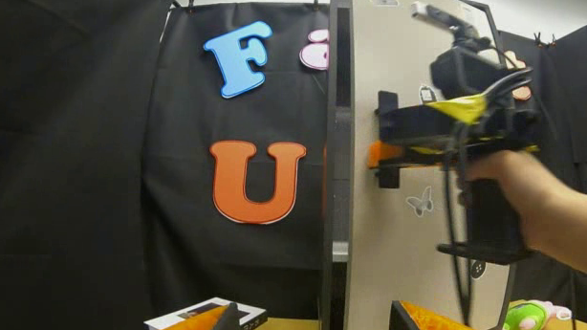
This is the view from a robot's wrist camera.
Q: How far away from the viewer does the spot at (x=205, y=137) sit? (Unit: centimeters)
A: 99.1
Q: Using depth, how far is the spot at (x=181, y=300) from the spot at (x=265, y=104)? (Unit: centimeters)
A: 80.7
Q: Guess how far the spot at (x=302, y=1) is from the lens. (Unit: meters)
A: 1.228
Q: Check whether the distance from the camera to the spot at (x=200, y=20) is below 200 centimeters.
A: Yes
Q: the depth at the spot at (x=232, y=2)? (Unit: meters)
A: 1.234
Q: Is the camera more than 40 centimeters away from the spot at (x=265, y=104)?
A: Yes
